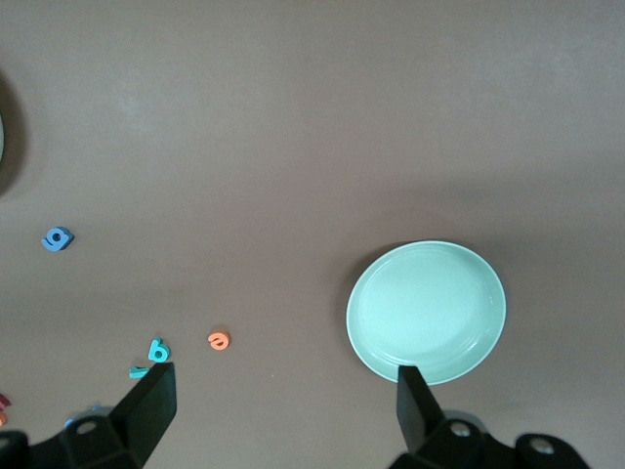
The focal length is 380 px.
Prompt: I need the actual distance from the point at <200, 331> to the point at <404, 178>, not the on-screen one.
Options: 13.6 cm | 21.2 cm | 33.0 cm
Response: 33.0 cm

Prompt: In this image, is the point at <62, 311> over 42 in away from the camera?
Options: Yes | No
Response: No

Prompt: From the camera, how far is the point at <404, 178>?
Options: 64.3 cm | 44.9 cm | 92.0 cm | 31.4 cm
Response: 44.9 cm

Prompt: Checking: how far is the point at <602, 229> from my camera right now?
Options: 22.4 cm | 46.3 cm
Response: 46.3 cm

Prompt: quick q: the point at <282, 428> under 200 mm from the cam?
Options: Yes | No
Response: No

